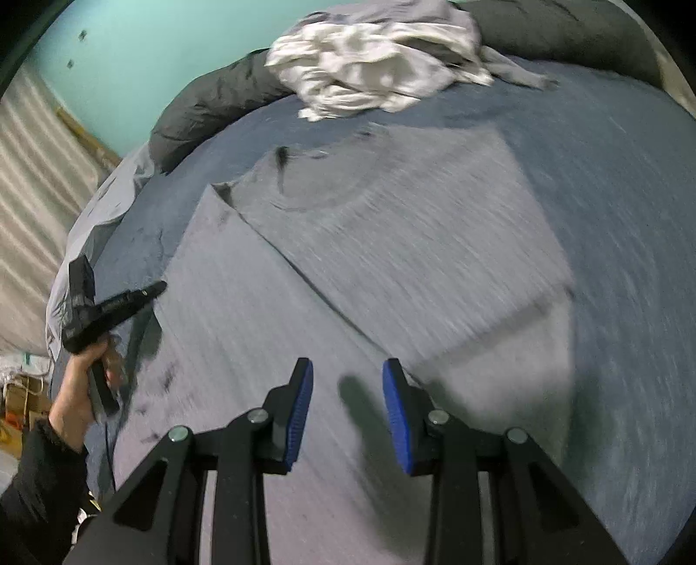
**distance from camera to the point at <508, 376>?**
roughly 13.8 centimeters

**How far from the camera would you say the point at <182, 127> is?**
roughly 67.9 centimeters

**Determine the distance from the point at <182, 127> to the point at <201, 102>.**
roughly 12.1 centimeters

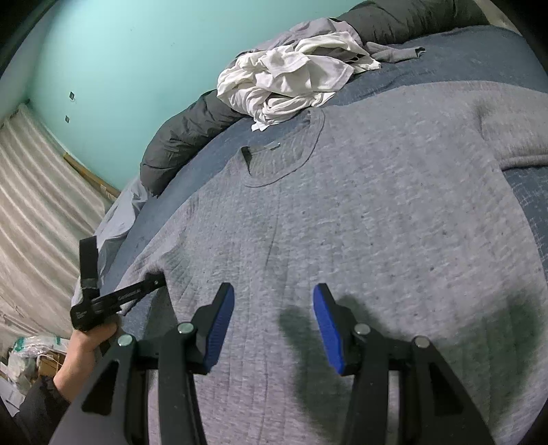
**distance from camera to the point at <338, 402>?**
roughly 9.2 centimeters

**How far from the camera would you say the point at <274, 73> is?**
roughly 33.8 centimeters

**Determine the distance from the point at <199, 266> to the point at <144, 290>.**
roughly 8.4 centimeters

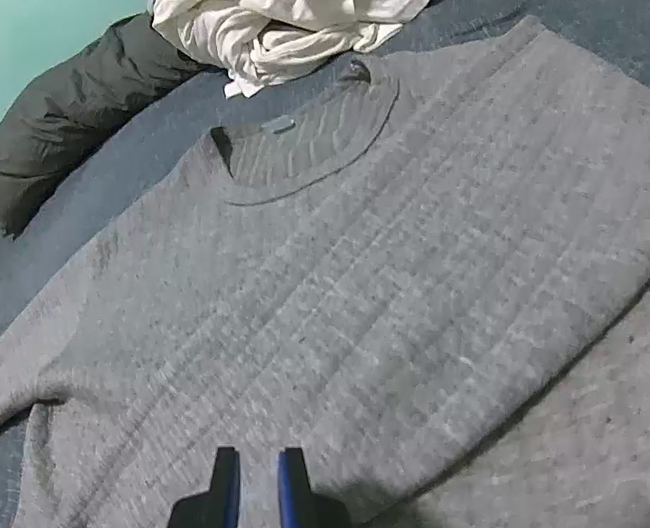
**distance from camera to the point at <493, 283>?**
roughly 17.3 centimeters

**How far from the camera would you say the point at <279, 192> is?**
roughly 30.2 centimeters

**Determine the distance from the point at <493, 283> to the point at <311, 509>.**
roughly 12.3 centimeters

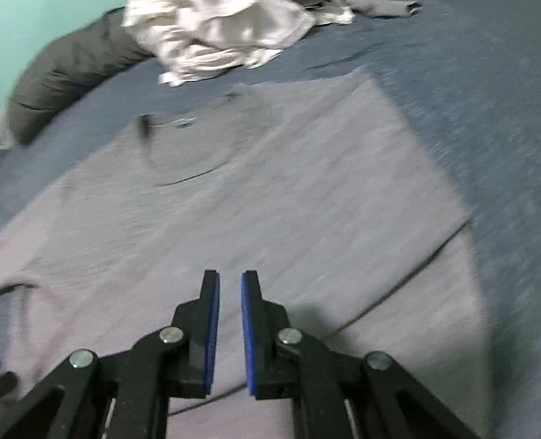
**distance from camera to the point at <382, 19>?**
roughly 37.2 centimeters

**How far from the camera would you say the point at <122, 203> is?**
roughly 28.4 centimeters

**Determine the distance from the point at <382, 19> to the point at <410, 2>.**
roughly 6.8 centimeters

